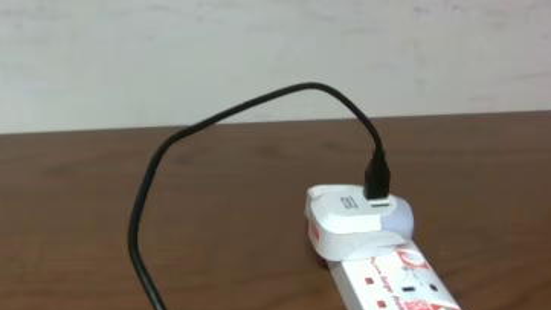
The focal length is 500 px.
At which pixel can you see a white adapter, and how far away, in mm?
[356, 217], 335 mm

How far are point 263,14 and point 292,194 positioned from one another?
0.750 feet

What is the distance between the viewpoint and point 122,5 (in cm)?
54.8

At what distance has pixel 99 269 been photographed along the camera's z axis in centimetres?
36.3

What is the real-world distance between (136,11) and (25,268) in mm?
316

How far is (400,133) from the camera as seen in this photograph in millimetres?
611

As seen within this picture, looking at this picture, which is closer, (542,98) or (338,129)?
(338,129)

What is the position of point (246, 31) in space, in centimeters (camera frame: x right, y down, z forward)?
(-3.5, -14.2, 58.6)

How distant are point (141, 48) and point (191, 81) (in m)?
0.070

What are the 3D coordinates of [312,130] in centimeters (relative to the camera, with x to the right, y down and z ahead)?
(4.1, -2.8, 60.1)

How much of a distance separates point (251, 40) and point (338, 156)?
17.2 centimetres

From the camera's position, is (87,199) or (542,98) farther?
(542,98)

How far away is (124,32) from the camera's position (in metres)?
0.560

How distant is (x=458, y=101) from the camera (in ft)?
2.212

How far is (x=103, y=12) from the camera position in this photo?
54.7cm

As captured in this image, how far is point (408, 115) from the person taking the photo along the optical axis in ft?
2.204

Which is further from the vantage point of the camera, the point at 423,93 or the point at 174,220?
the point at 423,93

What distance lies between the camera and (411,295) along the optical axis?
0.314 metres
